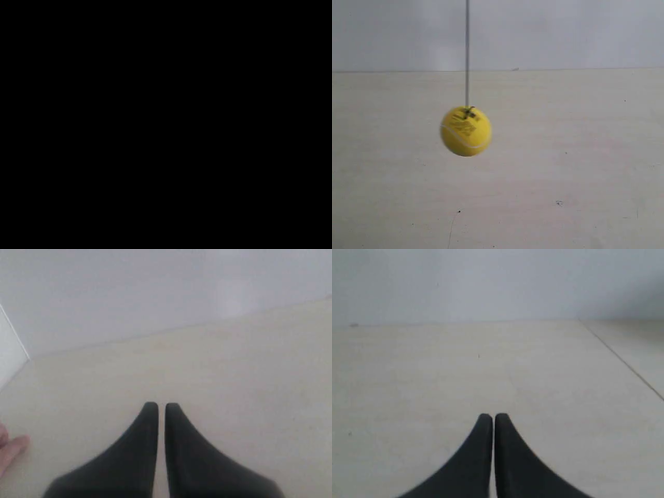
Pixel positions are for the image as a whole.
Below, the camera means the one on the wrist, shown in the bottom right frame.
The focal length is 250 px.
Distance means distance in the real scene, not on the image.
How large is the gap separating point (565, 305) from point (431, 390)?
0.422 m

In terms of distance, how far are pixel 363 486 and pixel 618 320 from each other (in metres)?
0.688

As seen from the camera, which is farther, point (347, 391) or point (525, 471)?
point (347, 391)

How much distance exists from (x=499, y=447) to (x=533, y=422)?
11.60 inches

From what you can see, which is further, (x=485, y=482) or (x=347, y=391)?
(x=347, y=391)

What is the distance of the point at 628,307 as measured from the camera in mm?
696

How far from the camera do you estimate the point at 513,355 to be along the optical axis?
539 mm

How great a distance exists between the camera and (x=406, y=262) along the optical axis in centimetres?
55.9

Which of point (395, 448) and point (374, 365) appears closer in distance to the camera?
point (395, 448)

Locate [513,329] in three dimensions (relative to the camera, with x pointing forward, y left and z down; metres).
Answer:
(0.656, -0.042, -0.087)

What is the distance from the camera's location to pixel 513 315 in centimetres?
66.5

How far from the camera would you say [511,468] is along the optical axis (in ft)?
0.239

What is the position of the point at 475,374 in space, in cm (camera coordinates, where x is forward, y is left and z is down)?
(47.5, 4.0, 2.2)

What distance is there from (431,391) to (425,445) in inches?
4.45

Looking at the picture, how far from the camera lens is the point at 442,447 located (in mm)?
331

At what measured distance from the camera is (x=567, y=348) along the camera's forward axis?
57.1 centimetres

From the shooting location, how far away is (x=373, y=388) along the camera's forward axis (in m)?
0.432
